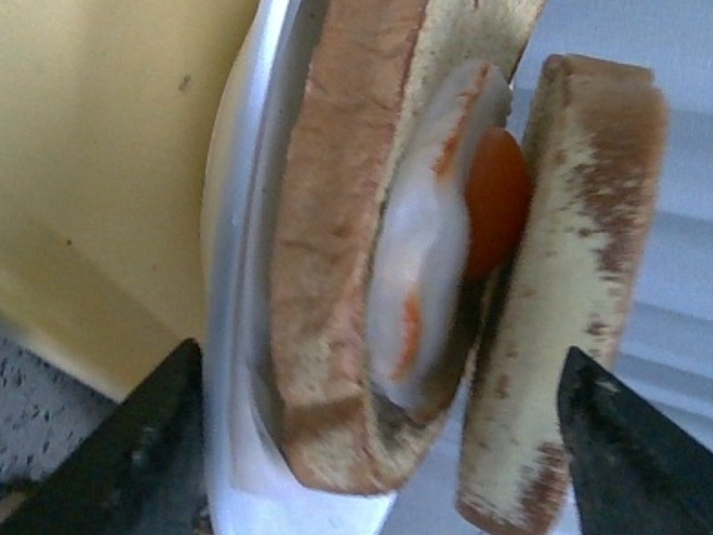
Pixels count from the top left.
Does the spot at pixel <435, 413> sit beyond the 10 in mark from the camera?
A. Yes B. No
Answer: B
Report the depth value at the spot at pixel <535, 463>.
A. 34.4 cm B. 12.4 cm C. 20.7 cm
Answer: B
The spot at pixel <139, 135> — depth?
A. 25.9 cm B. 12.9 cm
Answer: B
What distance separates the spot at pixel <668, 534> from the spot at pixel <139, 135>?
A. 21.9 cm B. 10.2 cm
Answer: B
